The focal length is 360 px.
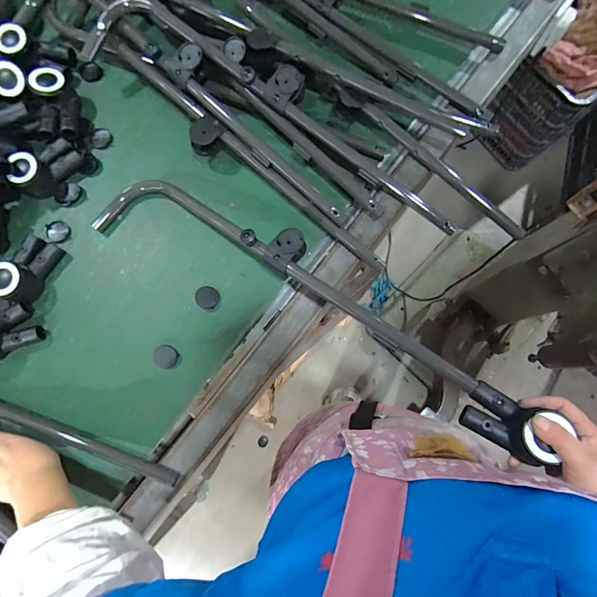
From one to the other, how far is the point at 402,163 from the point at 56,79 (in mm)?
565

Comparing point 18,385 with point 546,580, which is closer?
point 546,580

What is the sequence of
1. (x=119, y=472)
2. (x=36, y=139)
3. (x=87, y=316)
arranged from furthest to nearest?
1. (x=36, y=139)
2. (x=87, y=316)
3. (x=119, y=472)

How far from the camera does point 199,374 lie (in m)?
0.55

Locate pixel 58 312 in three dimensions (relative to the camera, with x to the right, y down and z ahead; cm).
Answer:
(-36.7, 2.4, 57.5)

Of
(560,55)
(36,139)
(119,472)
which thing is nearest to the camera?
(119,472)

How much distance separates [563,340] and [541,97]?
1.13 m

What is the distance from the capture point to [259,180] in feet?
2.00

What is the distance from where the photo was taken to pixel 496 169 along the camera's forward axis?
5.317 feet

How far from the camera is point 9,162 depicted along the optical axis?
0.57 meters

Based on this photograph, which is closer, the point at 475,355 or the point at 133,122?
the point at 133,122

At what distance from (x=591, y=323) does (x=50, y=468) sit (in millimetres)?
731

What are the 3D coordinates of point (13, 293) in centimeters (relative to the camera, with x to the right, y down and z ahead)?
(-42.0, -0.5, 55.8)

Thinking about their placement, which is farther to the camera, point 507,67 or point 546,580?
point 507,67

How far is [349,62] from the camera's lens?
2.134 ft

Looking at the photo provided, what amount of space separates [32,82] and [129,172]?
185 mm

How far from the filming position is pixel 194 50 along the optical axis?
1.884 feet

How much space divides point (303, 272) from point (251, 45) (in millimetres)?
361

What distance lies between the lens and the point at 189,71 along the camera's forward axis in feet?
1.93

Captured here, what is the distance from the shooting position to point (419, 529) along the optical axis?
8.01 inches

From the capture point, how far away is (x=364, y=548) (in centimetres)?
19.5

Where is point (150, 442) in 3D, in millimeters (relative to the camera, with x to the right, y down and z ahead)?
(-216, 213, 533)

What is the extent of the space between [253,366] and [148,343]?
170mm
